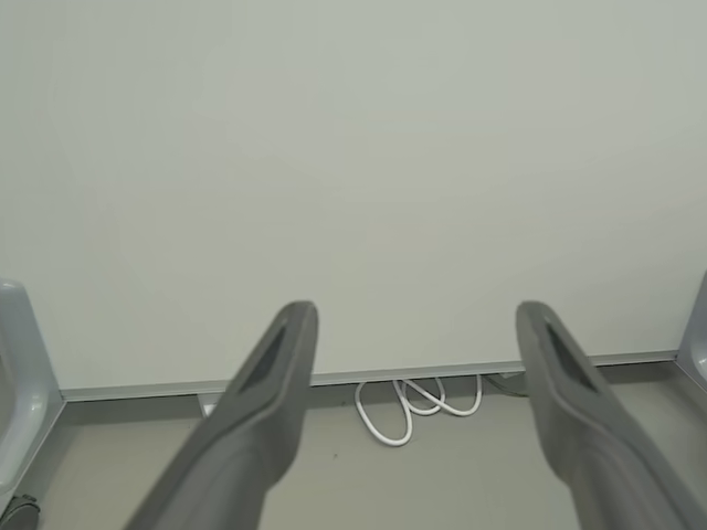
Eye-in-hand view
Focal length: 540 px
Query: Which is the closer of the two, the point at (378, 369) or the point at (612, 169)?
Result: point at (612, 169)
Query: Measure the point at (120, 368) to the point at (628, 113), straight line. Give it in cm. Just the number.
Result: 71.3
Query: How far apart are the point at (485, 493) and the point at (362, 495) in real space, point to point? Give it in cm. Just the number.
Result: 15.7
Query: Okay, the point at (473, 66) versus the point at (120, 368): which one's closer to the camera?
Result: point at (473, 66)
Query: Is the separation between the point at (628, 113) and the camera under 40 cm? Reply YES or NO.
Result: NO
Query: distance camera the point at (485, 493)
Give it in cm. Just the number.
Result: 67.0
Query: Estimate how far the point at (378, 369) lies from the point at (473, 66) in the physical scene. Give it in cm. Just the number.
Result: 42.1
